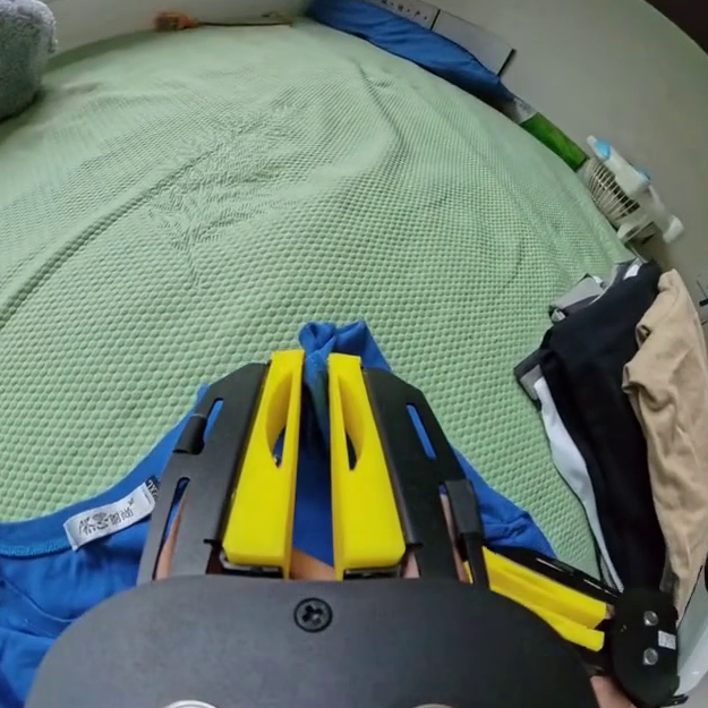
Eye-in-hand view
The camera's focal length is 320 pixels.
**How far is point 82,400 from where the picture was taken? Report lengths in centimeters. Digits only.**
19.7

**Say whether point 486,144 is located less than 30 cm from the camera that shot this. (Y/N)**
N

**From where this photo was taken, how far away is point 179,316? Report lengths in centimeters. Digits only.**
25.4

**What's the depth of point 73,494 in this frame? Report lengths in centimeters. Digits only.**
16.5

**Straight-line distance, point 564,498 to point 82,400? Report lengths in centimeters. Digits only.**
49.4

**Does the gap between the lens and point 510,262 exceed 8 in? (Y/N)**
Y

